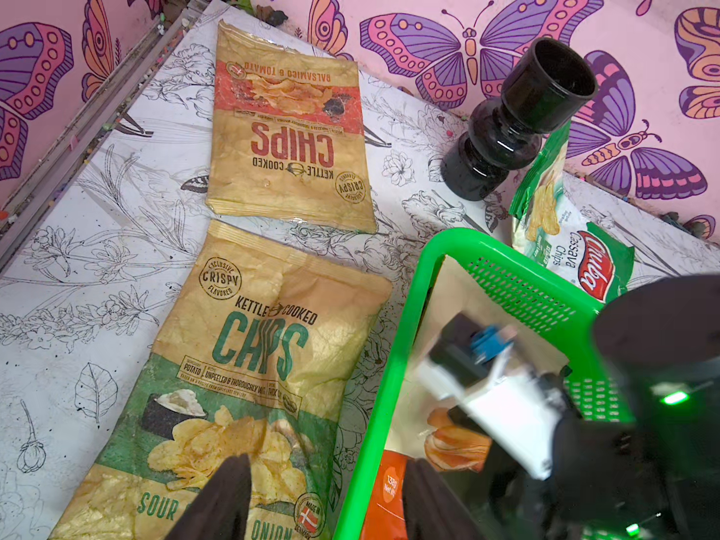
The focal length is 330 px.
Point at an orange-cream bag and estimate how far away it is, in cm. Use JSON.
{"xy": [287, 160], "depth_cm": 41.9}
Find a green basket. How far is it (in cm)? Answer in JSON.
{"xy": [532, 293], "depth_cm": 36.4}
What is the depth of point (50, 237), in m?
0.328
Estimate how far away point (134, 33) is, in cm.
49.4
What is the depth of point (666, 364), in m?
0.115
